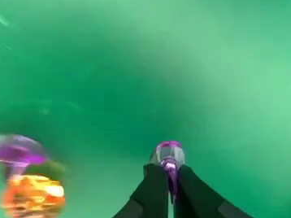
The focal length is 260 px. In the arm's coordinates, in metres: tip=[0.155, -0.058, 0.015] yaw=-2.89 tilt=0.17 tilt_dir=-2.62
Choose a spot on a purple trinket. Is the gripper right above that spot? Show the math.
Purple trinket: pixel (167, 156)
Spot straight below the gripper: (164, 162)
Gap right in the image ≈ -0.001 m
Gap up in the image ≈ 0.008 m
Image right, in the arm's axes = (cos(yaw), sin(yaw)) = (cos(-2.89), sin(-2.89)) = (-0.969, -0.249)
Image up, in the arm's axes = (-sin(yaw), cos(yaw)) = (0.249, -0.969)
Move = gap right · image right + gap up · image up = -0.001 · (-0.969, -0.249) + 0.008 · (0.249, -0.969) = (0.003, -0.008) m
New position = tip + move = (0.155, -0.058) + (0.003, -0.008) = (0.158, -0.066) m
Distance to move = √(0.003² + (-0.008)²) = 0.009 m
Lined up (within 0.02 m)? 0.009 < 0.02, so yes
